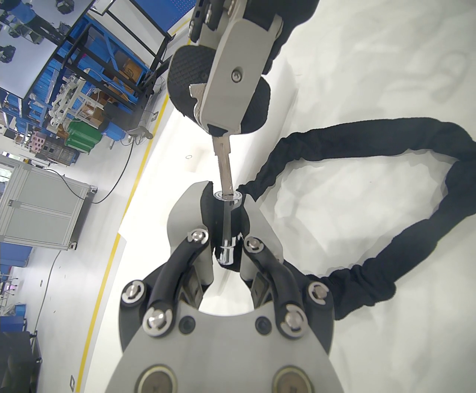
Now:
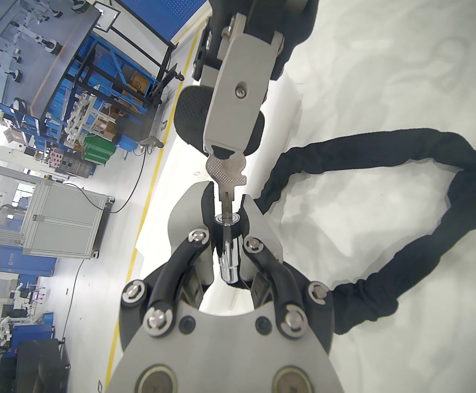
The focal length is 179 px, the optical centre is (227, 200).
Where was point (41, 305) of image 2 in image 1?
[13, 297]
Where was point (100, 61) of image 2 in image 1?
[93, 44]
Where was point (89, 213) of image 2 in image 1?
[69, 202]
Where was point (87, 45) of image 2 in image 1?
[81, 27]
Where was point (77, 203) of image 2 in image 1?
[57, 191]
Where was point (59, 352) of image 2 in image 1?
[30, 346]
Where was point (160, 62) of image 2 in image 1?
[155, 52]
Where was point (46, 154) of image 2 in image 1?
[27, 137]
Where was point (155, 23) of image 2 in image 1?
[153, 12]
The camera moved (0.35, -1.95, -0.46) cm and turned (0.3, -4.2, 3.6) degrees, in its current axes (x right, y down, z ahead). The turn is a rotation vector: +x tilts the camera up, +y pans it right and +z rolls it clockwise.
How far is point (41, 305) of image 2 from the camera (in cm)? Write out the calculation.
In image 1: (13, 297)
Lens distortion: too large to triangulate
Depth by eye ≈ 499.5 cm
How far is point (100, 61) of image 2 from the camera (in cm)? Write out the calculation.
In image 1: (93, 44)
Lens distortion: too large to triangulate
Depth by eye ≈ 221.9 cm
